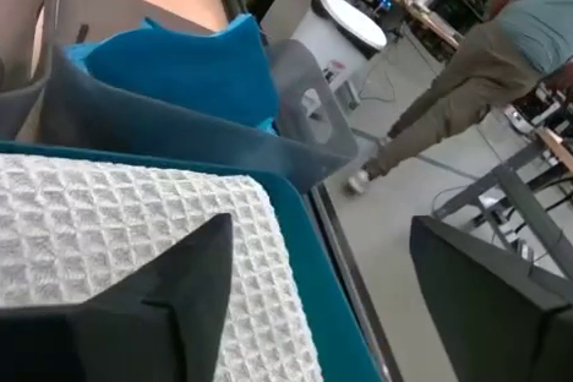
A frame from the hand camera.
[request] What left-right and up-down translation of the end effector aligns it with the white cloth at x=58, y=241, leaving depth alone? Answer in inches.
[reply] 3.0 left; 0.2 down
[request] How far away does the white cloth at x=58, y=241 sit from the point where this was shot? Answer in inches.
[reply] 4.4
